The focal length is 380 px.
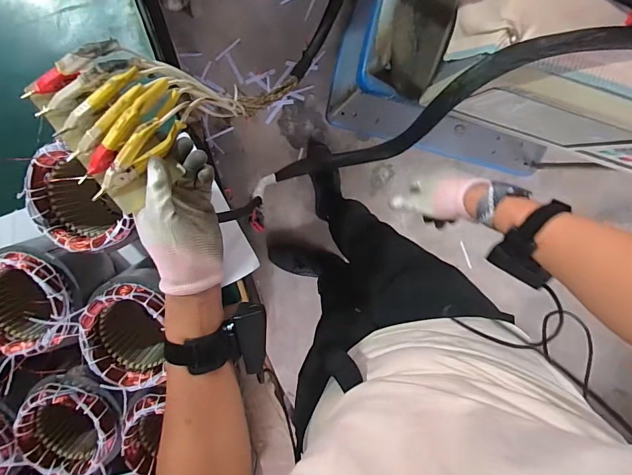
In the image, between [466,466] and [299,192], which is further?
[299,192]

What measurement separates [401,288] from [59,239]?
51.3cm

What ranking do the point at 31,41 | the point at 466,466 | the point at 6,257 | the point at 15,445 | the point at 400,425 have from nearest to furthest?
1. the point at 466,466
2. the point at 400,425
3. the point at 6,257
4. the point at 15,445
5. the point at 31,41

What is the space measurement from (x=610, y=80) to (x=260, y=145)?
3.337 feet

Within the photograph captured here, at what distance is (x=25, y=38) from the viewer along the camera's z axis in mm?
604

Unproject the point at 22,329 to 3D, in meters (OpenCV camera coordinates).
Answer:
(-0.430, 0.134, 0.517)

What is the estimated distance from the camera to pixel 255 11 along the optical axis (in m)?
1.277

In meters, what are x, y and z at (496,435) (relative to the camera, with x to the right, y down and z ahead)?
(0.120, 0.134, 0.278)

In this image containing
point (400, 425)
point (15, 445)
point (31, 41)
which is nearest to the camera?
point (400, 425)

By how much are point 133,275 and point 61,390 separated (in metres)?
0.195

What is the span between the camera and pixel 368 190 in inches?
55.14

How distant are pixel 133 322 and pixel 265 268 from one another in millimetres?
879

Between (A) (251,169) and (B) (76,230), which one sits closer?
(B) (76,230)

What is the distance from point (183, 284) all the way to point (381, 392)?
21.5cm

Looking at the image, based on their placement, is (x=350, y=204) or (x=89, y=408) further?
(x=350, y=204)

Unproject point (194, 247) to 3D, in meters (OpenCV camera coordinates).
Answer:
(-0.119, 0.009, 0.357)

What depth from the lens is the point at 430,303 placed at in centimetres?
62.2

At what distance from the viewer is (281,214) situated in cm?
136.9

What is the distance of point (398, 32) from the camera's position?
684mm

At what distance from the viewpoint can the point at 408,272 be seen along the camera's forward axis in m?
0.697

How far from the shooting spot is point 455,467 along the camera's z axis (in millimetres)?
262

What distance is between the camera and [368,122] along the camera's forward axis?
122.7 centimetres

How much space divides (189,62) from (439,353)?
1215 millimetres
